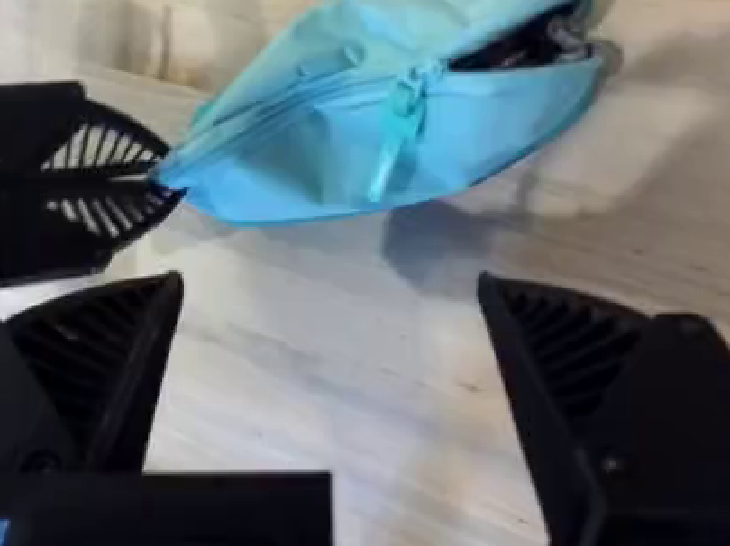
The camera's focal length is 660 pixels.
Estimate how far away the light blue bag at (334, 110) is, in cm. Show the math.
Real span ≈ 17.9 cm
Endpoints: (176, 147), (592, 50)
Apparent span = √((592 − 176)² + (147 − 50)²) = 427 px
Depth = focal length × real span / apparent span = 660 × 17.9 / 427 = 27.7 cm
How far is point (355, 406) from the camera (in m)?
0.390
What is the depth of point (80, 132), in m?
0.315
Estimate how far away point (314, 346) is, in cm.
39.6
